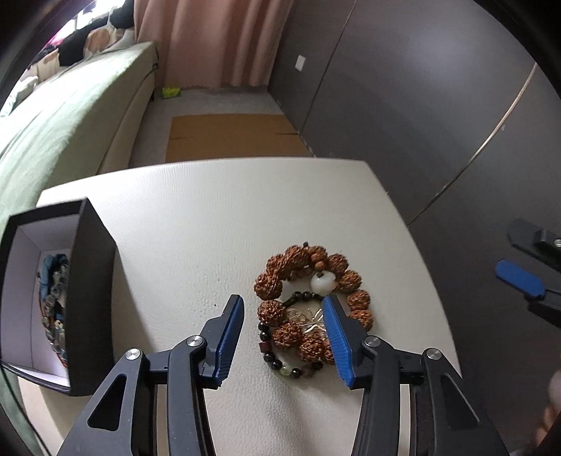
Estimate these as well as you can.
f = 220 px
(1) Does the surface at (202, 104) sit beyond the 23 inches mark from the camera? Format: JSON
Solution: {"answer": true}
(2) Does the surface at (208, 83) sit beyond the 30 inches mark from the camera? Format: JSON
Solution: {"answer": true}
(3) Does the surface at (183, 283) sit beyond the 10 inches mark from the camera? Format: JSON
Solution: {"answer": false}
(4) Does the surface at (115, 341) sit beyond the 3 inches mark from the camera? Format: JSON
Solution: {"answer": true}
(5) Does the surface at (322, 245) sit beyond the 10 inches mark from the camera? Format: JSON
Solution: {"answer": false}
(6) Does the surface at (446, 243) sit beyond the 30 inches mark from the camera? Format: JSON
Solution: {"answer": false}
